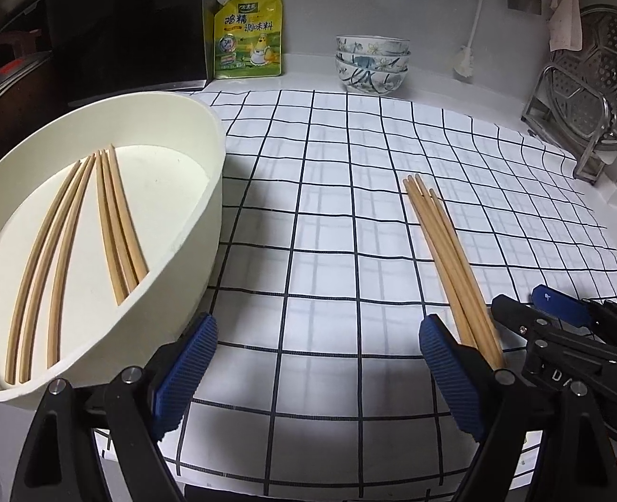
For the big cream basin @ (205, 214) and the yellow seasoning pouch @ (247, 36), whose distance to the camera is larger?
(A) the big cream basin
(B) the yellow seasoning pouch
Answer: B
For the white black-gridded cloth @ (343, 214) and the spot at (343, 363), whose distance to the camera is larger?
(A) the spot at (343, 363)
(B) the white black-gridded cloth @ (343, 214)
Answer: B
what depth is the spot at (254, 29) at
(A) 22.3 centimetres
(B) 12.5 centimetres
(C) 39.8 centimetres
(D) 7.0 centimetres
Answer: C
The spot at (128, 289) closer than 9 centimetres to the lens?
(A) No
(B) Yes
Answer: A
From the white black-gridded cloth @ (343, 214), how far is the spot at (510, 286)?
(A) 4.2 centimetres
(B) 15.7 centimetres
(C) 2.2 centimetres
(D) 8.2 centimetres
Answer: B
